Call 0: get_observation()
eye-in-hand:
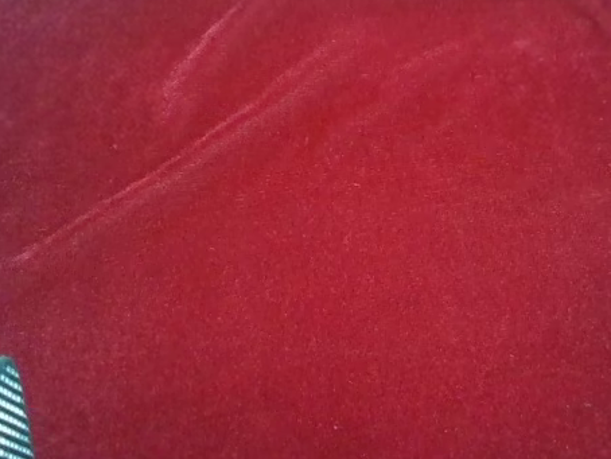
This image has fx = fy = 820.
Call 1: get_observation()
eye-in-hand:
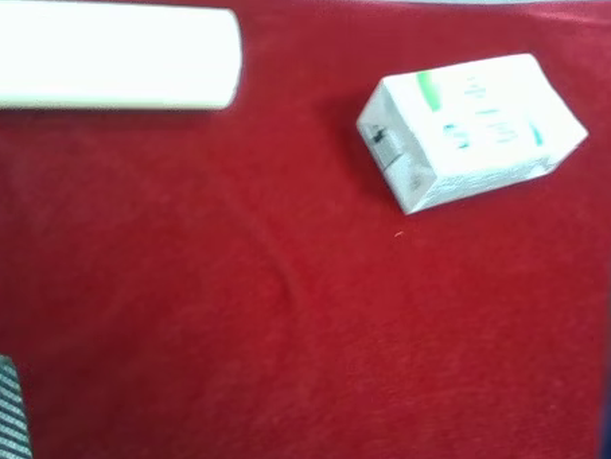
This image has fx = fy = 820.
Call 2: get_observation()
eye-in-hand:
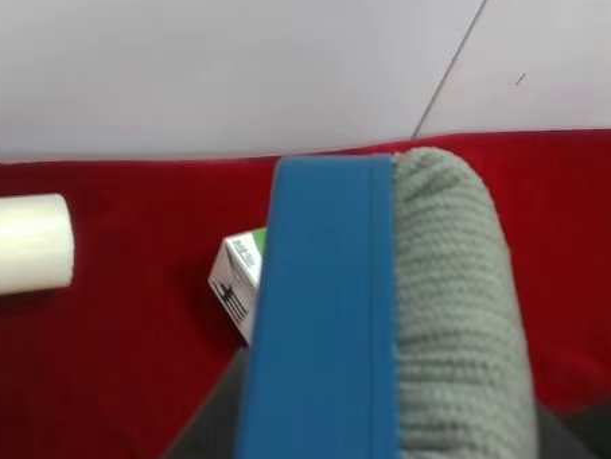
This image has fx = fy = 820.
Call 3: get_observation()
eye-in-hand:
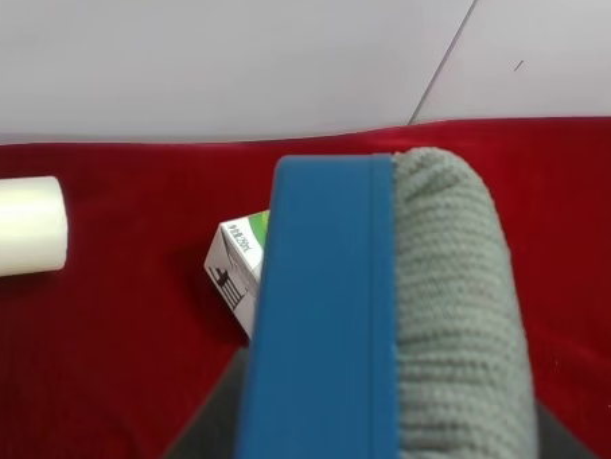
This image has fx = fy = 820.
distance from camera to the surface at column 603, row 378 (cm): 53
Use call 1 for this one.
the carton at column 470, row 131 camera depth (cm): 43
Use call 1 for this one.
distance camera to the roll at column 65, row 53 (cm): 38
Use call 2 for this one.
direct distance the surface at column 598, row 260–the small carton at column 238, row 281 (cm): 31
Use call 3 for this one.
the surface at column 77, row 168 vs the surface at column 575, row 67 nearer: surface at column 77, row 168
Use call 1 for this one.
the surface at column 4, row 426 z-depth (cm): 11
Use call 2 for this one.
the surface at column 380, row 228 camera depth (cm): 10
